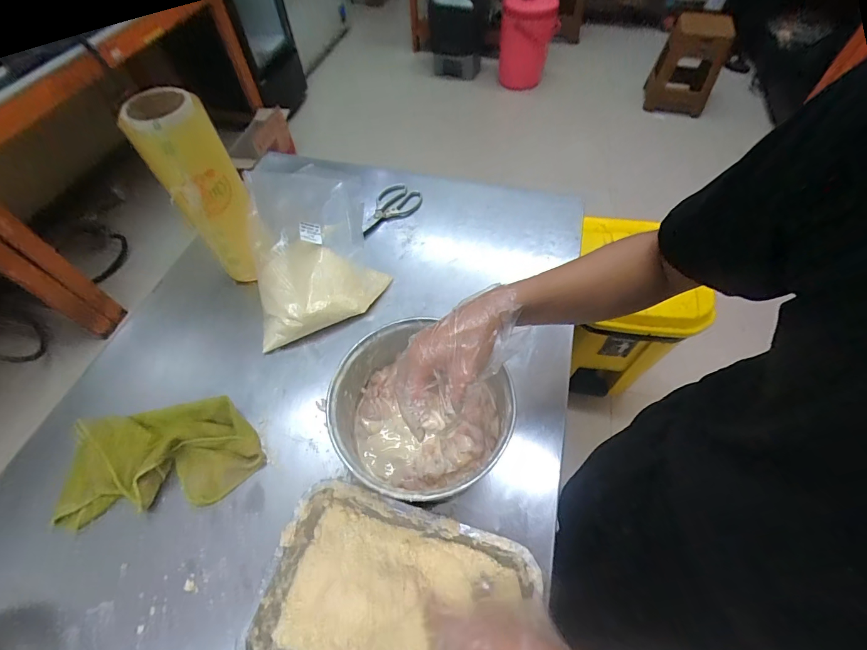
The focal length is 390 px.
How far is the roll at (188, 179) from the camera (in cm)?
61.3
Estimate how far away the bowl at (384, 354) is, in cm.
52.6
